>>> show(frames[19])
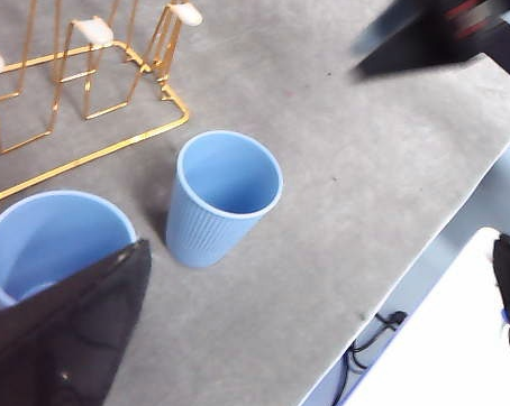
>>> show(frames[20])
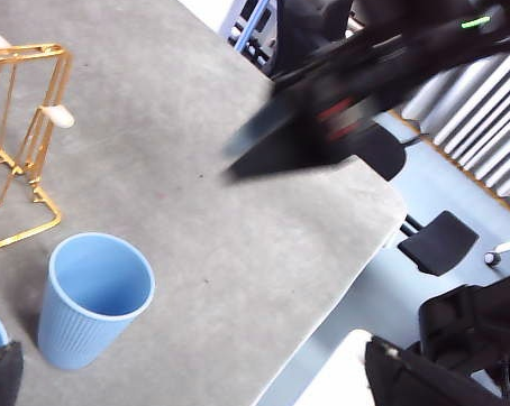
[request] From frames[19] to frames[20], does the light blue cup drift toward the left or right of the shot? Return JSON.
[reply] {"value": "left"}
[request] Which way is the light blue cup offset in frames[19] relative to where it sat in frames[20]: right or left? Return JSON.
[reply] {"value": "right"}
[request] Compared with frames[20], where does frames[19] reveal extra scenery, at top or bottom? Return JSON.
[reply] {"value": "bottom"}
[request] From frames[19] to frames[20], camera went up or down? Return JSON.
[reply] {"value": "up"}
